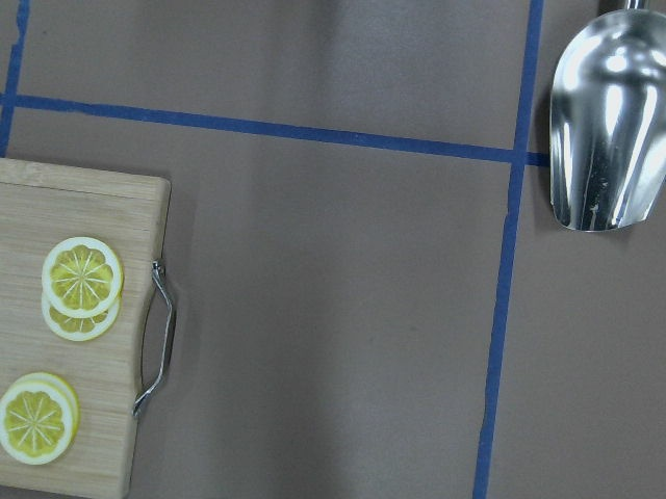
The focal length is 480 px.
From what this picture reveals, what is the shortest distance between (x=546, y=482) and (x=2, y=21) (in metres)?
0.556

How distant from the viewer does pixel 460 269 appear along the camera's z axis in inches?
14.34

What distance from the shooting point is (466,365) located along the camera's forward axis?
1.185 ft

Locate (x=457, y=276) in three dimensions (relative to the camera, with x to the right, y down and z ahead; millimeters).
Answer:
(93, 21, 364)

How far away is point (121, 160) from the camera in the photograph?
1.235 ft

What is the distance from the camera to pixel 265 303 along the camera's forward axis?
1.208 feet

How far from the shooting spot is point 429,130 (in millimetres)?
369

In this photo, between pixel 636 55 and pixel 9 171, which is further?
pixel 9 171

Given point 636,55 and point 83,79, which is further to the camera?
point 83,79

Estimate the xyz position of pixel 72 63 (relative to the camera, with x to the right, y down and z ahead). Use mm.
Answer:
(-208, -146, 381)

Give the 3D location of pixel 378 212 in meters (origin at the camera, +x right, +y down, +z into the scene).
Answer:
(0.034, -0.027, 0.368)

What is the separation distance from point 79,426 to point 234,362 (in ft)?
0.394

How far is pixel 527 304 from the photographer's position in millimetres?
362

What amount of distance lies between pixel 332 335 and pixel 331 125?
0.162 m

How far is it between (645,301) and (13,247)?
0.475m

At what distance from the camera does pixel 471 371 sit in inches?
14.21

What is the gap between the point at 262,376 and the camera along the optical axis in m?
0.366

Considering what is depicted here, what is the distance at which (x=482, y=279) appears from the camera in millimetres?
363

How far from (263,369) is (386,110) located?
22.0 cm

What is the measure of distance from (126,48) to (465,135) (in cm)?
27.5
